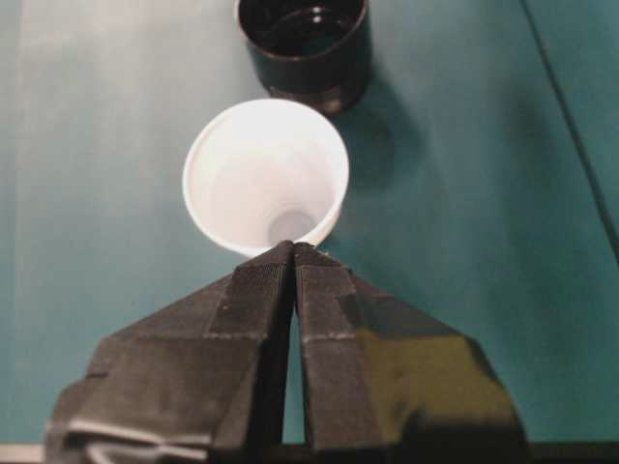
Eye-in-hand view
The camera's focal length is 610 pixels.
Of the point at <105, 85> and the point at <459, 255>, which lies nearer to the camera? point at <459, 255>
What distance separates the point at <324, 377> from the camera in m? Leave out the unit. 0.065
Estimate the true distance between the point at <459, 255> and the point at <598, 318>. In m, please. Leave out the unit. 0.077
Give the depth of the point at <314, 72> relative to the camera. In m, please. Leave out the unit. 0.289
Looking at this photo, what's the depth of the holder at <305, 33> in m? Leave out the unit. 0.379
From the viewpoint of this shot, is the point at <587, 385> under 0.19 m away? No.
Am I right that the point at <598, 318> is closer to the camera than the point at <187, 303>, or not? No.
